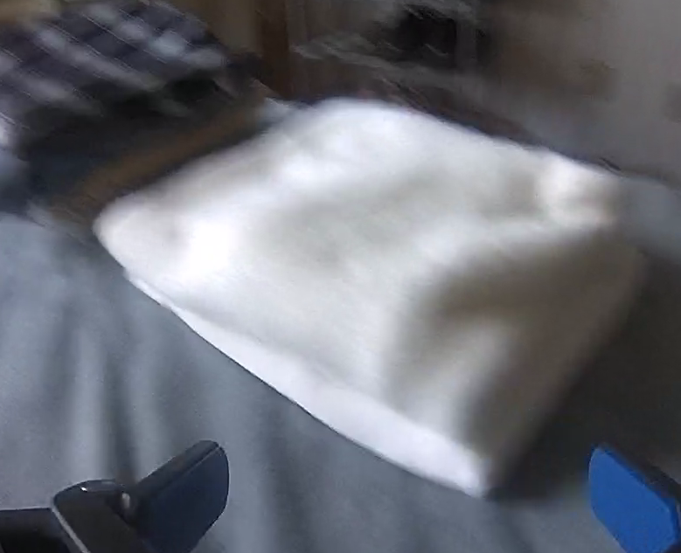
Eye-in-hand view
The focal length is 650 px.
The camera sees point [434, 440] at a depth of 312 mm.
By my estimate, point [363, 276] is 334 mm from the camera.
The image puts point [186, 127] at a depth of 559 mm.
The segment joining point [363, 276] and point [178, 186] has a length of 196 mm.
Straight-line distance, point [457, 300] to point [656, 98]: 1318 mm.
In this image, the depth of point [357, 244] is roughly 356 mm.
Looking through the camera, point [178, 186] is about 465 mm away.
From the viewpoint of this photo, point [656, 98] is 1365 mm away.
